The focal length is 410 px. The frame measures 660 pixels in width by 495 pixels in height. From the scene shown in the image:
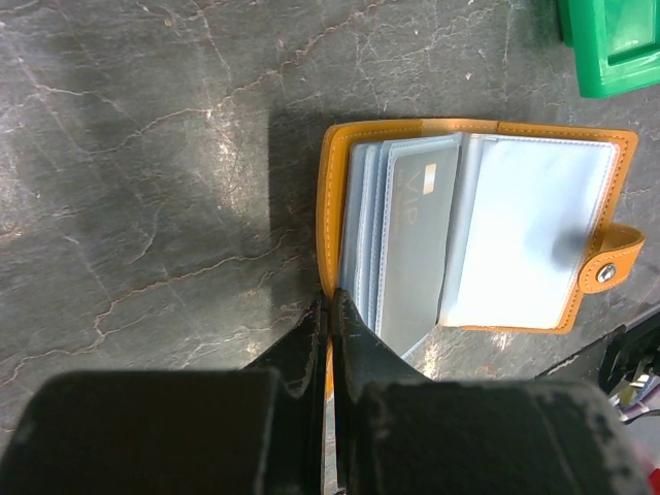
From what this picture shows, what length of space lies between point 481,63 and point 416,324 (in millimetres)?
115

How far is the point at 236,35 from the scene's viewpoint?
0.118 meters

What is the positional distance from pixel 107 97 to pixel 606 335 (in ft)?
1.376

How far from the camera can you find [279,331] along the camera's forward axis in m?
0.166

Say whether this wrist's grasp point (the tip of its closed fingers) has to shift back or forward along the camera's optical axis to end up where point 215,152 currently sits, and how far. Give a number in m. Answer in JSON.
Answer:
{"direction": "back", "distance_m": 0.022}

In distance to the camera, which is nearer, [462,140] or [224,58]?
[224,58]

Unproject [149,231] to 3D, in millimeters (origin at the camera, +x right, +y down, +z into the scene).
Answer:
(-58, -5, 125)

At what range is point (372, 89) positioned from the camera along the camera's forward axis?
0.148 metres

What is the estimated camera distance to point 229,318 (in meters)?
0.152

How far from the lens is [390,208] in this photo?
13.4cm

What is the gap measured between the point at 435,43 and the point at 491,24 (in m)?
0.031

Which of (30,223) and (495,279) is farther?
(495,279)

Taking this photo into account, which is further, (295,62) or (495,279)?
(495,279)

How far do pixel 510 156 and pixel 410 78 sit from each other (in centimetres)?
5.1

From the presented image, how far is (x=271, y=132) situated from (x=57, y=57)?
60mm

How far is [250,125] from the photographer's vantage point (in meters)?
0.130

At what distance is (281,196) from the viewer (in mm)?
145

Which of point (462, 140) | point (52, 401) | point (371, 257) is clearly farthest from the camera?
point (462, 140)

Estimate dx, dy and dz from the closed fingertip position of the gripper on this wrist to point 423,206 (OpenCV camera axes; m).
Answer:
(0.034, -0.035, 0.000)

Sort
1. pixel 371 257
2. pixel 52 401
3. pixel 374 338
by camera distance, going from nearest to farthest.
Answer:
pixel 52 401 → pixel 374 338 → pixel 371 257

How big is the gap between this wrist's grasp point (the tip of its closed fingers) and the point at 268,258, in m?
0.028

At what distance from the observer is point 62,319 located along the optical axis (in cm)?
12.1

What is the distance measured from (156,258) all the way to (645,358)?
1.545 ft

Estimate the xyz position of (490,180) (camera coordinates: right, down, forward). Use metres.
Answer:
(0.063, -0.028, 0.166)

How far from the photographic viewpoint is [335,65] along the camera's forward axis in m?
0.138

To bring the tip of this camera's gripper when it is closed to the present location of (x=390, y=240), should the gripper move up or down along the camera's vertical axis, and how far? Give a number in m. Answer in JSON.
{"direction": "up", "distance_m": 0.022}

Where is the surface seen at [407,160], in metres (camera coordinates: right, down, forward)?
(0.024, -0.029, 0.134)
